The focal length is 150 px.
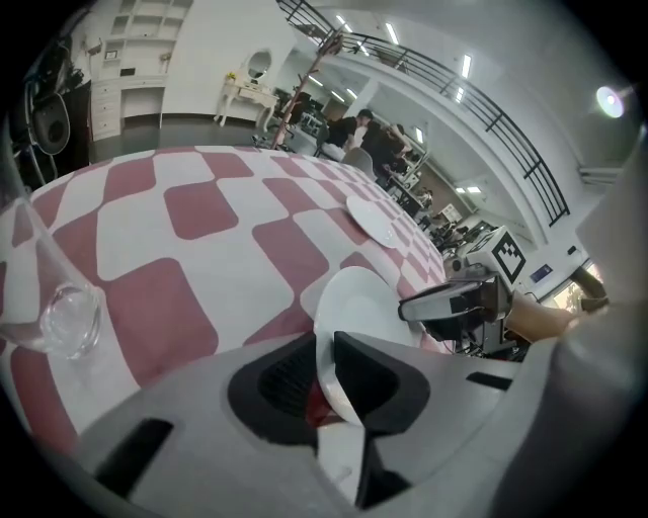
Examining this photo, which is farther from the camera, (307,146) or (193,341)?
(307,146)

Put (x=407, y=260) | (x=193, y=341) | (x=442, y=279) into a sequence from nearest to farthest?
(x=193, y=341)
(x=407, y=260)
(x=442, y=279)

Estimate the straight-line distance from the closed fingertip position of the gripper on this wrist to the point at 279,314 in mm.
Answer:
45

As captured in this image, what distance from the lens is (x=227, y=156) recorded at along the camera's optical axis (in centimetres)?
20.1

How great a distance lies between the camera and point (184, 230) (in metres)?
0.108

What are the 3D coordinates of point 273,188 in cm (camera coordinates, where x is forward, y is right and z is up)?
(21.5, -7.6, 10.6)

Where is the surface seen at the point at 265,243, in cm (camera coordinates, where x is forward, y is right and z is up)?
(15.1, -5.9, 1.5)

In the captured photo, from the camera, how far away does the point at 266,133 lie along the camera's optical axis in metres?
2.554

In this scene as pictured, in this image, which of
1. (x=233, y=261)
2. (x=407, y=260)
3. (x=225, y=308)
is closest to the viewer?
(x=225, y=308)

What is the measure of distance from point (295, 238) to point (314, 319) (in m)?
0.095

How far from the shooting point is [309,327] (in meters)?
0.126

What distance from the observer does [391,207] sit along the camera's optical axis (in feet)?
1.809

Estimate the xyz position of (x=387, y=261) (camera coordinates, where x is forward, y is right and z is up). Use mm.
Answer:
(273, 118, -6)

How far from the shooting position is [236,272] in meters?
0.118

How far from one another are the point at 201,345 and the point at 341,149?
8.717ft

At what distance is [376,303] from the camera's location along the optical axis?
0.158 metres

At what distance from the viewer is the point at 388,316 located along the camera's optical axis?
6.32 inches

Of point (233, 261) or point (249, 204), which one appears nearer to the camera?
point (233, 261)

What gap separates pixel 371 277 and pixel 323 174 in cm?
31.9

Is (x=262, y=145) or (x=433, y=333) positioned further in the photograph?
(x=262, y=145)

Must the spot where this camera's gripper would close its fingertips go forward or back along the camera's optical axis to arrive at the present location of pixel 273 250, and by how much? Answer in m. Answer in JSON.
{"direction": "forward", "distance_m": 0.042}

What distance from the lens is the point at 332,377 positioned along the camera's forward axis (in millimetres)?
103

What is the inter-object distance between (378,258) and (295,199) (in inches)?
6.71

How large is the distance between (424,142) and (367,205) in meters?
6.025

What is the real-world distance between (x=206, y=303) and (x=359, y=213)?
313 mm

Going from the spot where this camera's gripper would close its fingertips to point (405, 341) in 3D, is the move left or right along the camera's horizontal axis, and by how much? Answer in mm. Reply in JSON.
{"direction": "right", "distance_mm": 88}

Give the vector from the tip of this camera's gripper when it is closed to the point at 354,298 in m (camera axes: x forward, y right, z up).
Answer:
(0.035, 0.022, 0.014)
